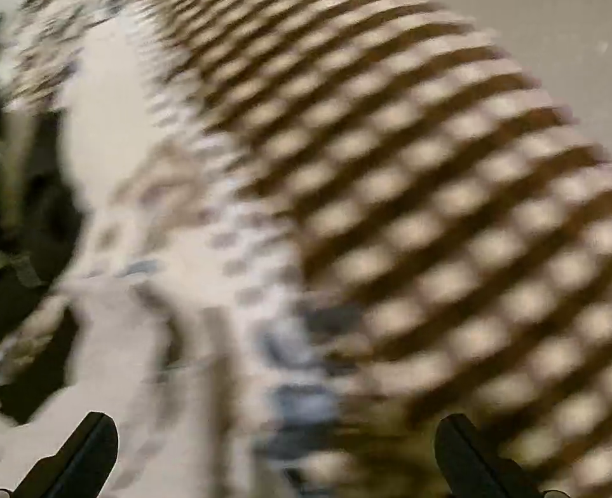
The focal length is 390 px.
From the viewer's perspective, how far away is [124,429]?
212 mm

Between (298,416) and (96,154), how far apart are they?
0.275 metres

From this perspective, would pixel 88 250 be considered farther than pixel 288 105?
Yes

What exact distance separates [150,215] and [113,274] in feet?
0.162

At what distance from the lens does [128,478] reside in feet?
0.663

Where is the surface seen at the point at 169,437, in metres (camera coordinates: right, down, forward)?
(-0.079, 0.108, 0.198)

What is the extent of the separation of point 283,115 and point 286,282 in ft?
0.325

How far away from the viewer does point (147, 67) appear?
305 millimetres

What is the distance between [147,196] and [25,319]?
177 mm

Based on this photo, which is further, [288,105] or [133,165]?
[133,165]

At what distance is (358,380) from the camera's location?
0.551ft

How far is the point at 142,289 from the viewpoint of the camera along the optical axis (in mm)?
234

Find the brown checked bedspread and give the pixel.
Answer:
[468,190]

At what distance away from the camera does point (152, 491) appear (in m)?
0.193

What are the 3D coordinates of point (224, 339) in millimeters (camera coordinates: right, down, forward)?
(-43, 48, 201)

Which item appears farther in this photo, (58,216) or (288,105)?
(58,216)

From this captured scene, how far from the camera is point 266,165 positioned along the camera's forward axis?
0.713 ft

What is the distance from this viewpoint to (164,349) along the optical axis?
0.215 m
